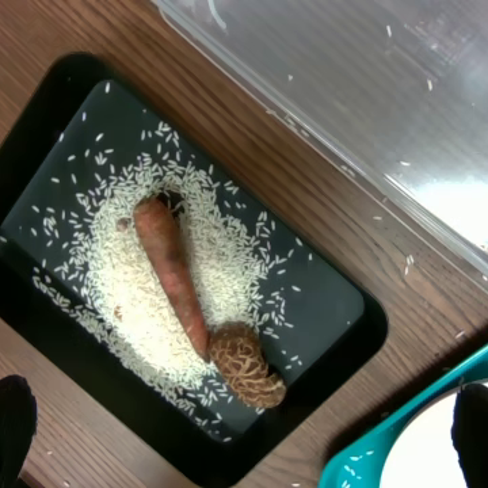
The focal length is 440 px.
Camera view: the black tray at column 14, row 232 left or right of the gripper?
left
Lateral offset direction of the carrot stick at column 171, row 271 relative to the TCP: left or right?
left
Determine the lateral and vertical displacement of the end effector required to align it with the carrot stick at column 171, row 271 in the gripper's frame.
left by 5.0 cm and down by 7.7 cm
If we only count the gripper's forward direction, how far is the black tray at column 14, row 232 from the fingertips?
23.9 cm
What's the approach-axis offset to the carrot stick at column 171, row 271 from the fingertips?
19.3 cm
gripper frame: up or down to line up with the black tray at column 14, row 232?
down
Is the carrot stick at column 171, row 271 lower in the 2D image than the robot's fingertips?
no
